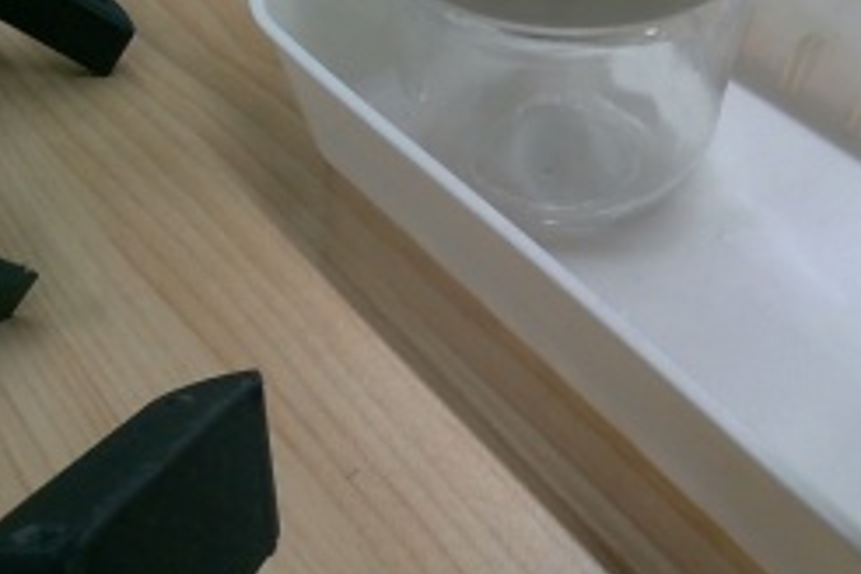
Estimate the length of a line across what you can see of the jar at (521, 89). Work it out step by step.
Physical size: about 7.5 cm
Edges: (400, 89), (722, 89)
Size in pixels = 722 - 400 = 322 px
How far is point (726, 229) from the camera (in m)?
0.204
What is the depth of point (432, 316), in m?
0.192
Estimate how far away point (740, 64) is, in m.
0.235
